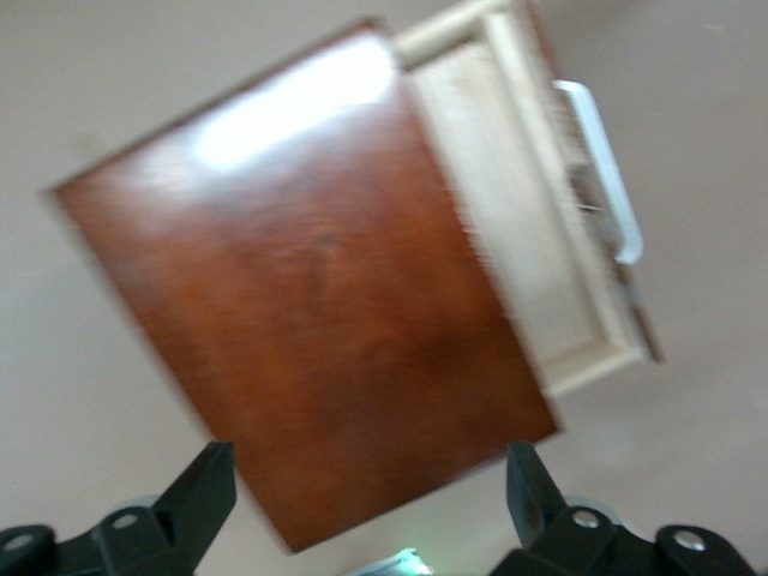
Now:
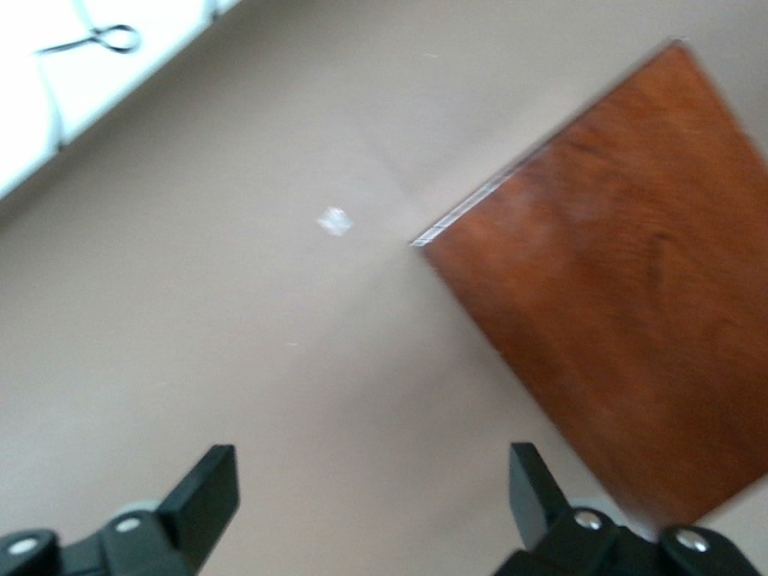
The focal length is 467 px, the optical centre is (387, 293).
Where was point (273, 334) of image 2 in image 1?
[13, 259]
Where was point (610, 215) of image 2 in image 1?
[274, 206]
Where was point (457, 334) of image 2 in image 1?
hidden
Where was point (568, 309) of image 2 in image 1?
[219, 299]
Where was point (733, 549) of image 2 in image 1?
on the gripper
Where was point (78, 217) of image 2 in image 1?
out of view
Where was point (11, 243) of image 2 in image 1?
out of view
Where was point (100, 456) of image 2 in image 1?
out of view
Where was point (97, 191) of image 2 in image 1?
out of view
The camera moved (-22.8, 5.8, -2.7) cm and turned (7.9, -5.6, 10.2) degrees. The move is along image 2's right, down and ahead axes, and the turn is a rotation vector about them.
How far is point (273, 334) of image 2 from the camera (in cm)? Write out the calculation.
Match in image 1: (13, 259)
Lens distortion: small
With the camera's turn undone = (13, 259) rotated by (-7.9, 5.6, -10.2) degrees = (85, 382)
Parallax in x = 85 - 273 = -188 px
Pixels from centre = 85 - 387 = -302 px
Depth = (focal length * move right - pixels from centre * move ahead) / parallax = (467 * (-22.8) - (-302) * (-2.7)) / (-188) = (-10647.6 - 815.4) / (-188) = -11463 / (-188) = 61.0 cm
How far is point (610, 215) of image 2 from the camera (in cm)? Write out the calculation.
Match in image 1: (274, 206)
Lens distortion: small
With the camera's turn undone = (274, 206) rotated by (-7.9, 5.6, -10.2) degrees = (315, 289)
Parallax in x = 315 - 610 = -295 px
Pixels from centre = 315 - 387 = -72 px
Depth = (focal length * move right - pixels from centre * move ahead) / parallax = (467 * (-22.8) - (-72) * (-2.7)) / (-295) = (-10647.6 - 194.4) / (-295) = -10842 / (-295) = 36.8 cm
